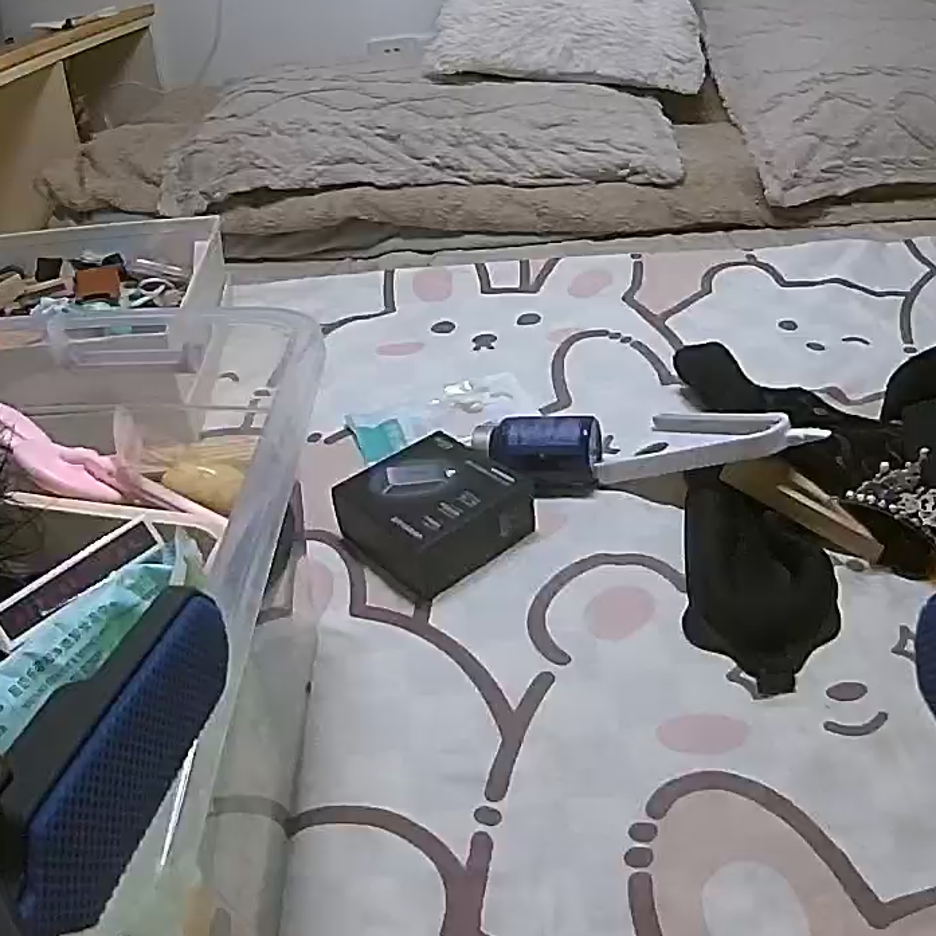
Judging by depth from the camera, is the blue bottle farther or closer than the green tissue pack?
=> farther
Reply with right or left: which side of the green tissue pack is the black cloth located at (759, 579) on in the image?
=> right
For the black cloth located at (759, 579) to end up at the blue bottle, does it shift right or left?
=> left
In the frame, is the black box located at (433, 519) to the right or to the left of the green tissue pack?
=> right
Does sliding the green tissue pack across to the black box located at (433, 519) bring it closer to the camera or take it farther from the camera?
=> farther
